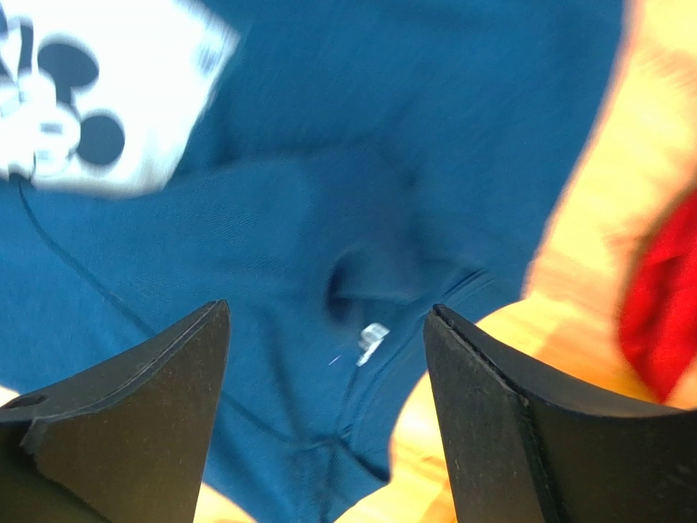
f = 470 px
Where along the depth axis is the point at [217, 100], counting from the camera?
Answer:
Approximately 21.7 cm.
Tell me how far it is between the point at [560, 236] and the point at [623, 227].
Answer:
~3.6 cm
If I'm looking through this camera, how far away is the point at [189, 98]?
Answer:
Roughly 21.5 cm.
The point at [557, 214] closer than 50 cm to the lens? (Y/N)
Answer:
Y
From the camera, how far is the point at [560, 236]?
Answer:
About 25.9 cm.
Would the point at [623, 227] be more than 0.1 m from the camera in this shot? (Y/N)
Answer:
Y
